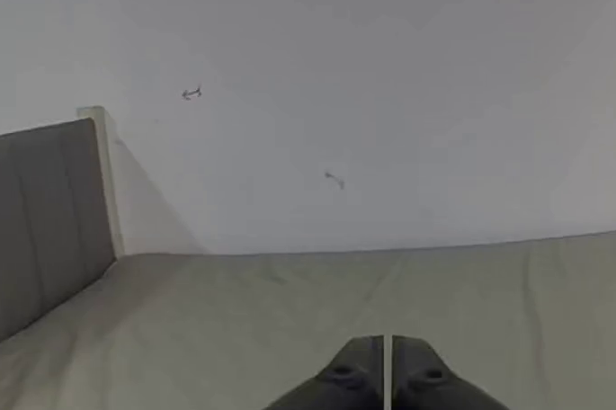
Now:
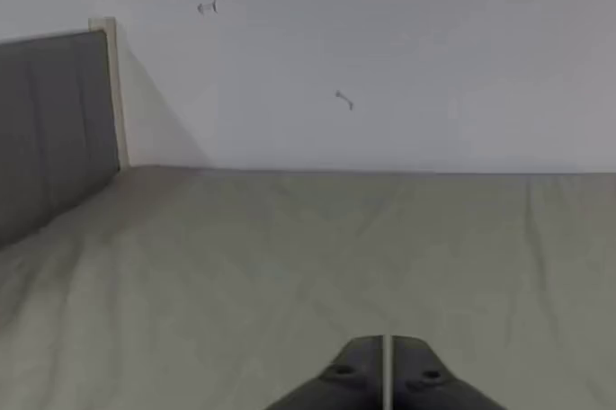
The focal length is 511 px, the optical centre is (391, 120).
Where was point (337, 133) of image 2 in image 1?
[330, 213]
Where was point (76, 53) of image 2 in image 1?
[64, 142]
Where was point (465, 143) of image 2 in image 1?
[460, 215]
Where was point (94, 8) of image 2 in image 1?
[82, 99]
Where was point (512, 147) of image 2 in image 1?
[508, 215]
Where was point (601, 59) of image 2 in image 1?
[591, 117]
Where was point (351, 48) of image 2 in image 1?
[337, 127]
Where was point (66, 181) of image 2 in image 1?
[60, 273]
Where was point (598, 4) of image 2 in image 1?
[584, 61]
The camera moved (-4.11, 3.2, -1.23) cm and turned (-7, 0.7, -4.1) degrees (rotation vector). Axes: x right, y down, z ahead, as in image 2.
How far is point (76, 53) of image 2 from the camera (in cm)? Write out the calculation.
Match in image 1: (64, 142)
Lens distortion: too large to triangulate
Depth by eye ≈ 98.6 cm
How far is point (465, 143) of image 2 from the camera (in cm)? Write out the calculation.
Match in image 1: (460, 215)
Lens distortion: small
With the camera's turn undone = (460, 215) rotated by (7, -0.7, 4.1) degrees = (448, 156)
Parallax in x = 448 - 465 = -17 px
Pixels from centre = 448 - 391 = 57 px
Depth = (focal length · move right - pixels from centre · move ahead) / parallax = (511 · (-4.11) - 57 · (-1.23)) / (-17) = (-2100.21 - (-70.11)) / (-17) = -2030.1 / (-17) = 119.4 cm
